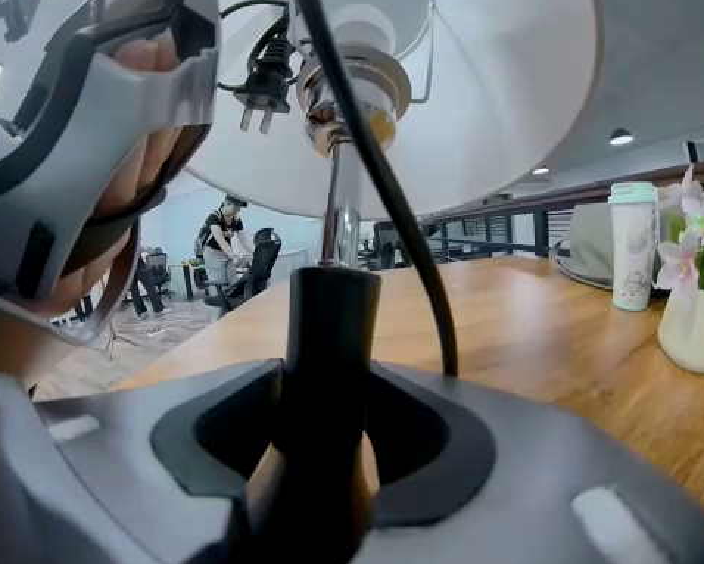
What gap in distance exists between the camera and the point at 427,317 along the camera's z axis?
40.2cm

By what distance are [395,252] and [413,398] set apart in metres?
2.916

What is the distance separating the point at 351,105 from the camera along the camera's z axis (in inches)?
2.39

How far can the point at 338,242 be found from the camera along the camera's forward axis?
0.313 feet

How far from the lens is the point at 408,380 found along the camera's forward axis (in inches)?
3.44

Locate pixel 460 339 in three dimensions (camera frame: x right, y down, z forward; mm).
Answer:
(152, 82, 304)

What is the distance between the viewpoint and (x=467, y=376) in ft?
0.742

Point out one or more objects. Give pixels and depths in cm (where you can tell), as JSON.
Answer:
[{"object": "dark stem", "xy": [324, 333], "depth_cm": 9.0}, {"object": "plug", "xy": [264, 81]}]

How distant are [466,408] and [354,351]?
0.047 metres

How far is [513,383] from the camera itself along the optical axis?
0.198 meters

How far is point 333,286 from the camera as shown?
0.090 meters

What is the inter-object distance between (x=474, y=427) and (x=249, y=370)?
83mm

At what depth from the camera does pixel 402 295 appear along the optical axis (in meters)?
0.558

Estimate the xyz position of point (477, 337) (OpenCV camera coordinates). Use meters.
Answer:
(0.177, 0.081, 0.299)
